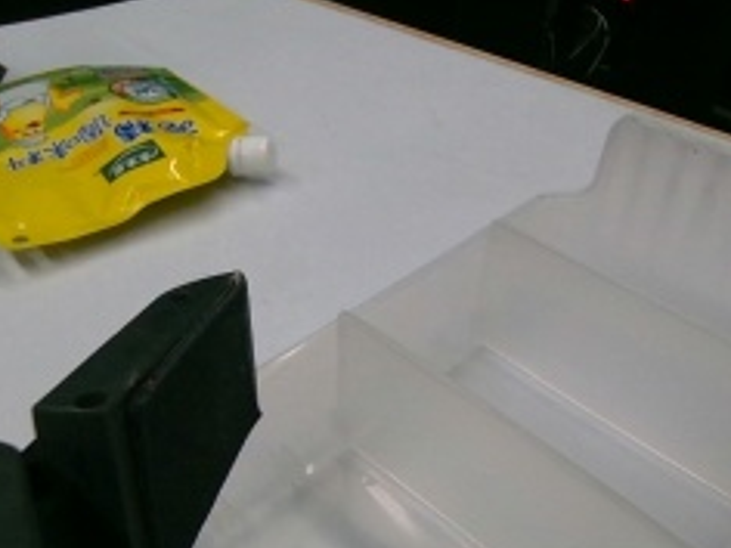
point 419,187 observed depth: 15.1 inches.
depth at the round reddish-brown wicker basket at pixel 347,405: Can't see any round reddish-brown wicker basket.
pouch (x, y): 85,150
camera range to the container at pixel 658,382: 8.6 inches.
